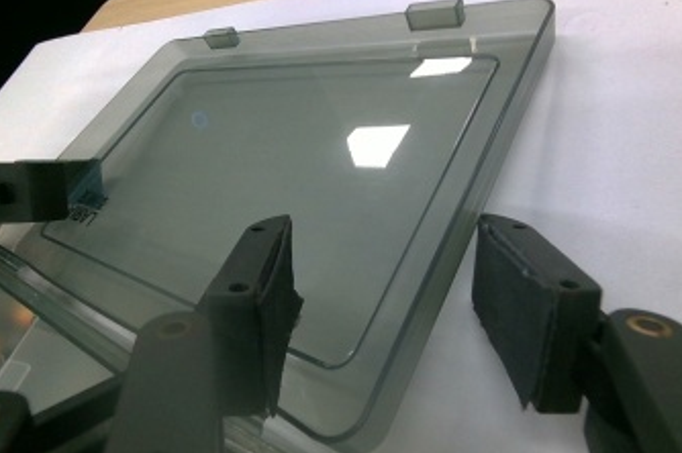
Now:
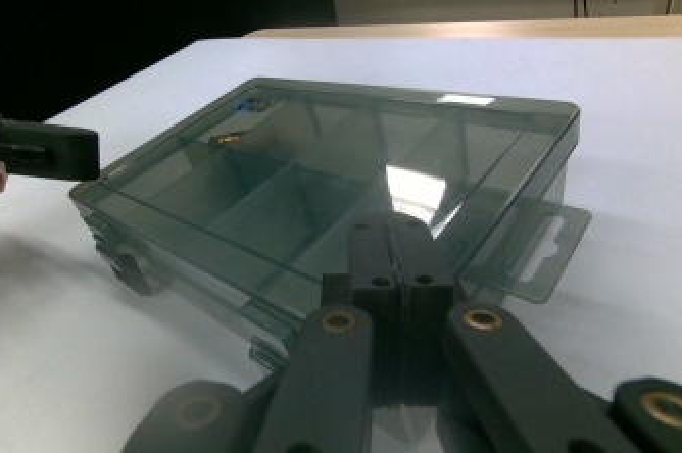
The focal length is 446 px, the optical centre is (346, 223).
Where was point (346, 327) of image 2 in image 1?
on the gripper
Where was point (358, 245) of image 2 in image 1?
on the gripper
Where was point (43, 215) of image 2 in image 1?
out of view
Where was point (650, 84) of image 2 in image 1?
[584, 87]
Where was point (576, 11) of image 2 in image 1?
out of view
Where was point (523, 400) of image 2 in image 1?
on the gripper
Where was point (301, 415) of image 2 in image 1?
on the gripper
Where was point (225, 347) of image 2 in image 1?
out of view
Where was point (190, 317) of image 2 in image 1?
out of view
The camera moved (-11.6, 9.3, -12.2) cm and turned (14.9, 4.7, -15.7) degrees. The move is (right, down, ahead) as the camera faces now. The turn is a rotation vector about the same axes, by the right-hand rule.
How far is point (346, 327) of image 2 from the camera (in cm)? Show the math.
In image 1: it moves with the camera, so can't triangulate
Estimated depth ≈ 6.9 cm
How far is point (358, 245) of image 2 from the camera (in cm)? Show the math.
In image 1: it moves with the camera, so can't triangulate
Estimated depth ≈ 9.6 cm
